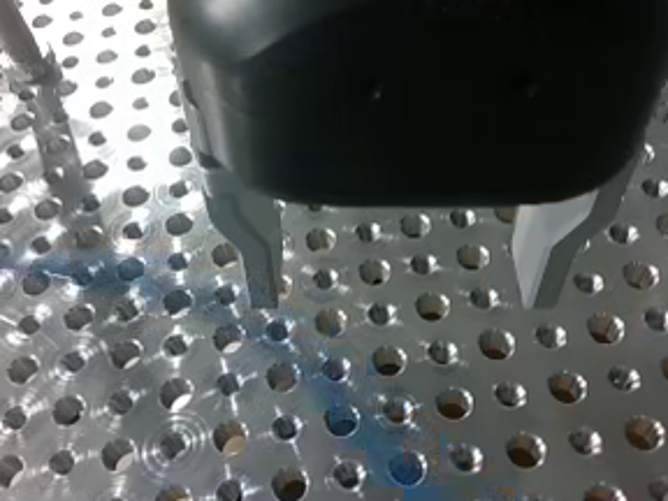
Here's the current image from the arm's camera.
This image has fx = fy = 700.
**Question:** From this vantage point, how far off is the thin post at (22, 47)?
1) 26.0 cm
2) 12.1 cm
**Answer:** 1

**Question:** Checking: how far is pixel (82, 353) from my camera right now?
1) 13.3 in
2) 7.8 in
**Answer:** 2

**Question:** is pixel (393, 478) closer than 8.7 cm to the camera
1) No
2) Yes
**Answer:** 1

